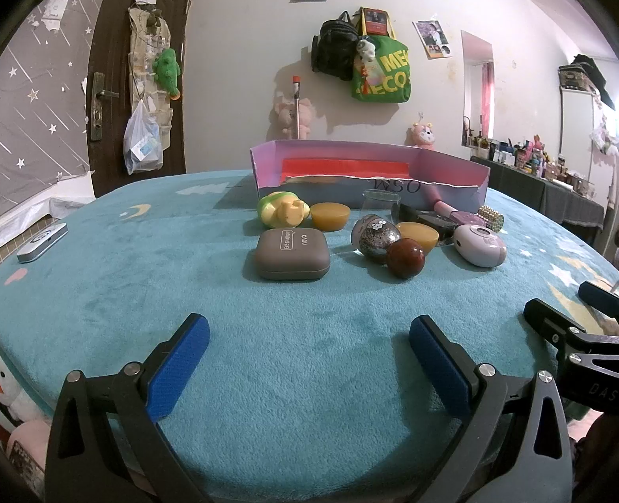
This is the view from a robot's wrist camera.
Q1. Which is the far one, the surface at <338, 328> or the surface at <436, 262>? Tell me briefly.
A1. The surface at <436, 262> is the more distant one.

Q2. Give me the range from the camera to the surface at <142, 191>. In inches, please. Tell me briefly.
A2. The camera is 15.5 inches from the surface at <142, 191>.

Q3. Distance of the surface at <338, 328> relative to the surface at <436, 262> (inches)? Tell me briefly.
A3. approx 4.1 inches

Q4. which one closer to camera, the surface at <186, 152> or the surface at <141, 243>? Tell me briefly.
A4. The surface at <141, 243> is nearer.

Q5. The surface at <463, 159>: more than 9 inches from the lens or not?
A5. Yes.

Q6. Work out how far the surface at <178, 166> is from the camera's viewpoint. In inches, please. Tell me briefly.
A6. The camera is 47.5 inches from the surface at <178, 166>.

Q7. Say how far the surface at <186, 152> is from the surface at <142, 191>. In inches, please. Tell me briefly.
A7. My estimate is 42.0 inches.

